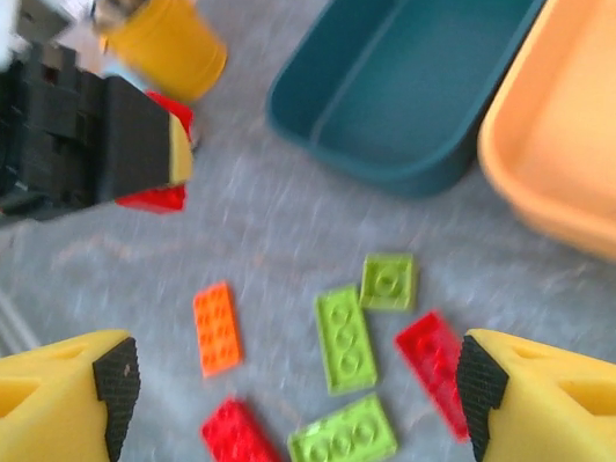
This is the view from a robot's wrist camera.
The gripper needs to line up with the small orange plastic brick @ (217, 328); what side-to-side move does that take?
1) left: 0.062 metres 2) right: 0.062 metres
1

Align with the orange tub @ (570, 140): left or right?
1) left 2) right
2

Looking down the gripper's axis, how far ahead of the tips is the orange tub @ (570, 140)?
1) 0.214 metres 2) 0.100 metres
1

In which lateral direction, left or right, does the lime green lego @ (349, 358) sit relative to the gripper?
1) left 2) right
2

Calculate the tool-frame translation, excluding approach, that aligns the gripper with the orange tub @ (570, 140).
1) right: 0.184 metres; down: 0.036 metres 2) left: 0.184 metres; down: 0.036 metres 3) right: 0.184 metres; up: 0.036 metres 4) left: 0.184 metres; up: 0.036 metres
1

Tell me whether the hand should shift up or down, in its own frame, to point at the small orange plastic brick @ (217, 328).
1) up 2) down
2

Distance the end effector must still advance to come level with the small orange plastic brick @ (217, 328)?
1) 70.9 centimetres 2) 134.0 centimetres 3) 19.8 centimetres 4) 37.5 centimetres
3

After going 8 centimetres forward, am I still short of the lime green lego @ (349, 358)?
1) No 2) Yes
2

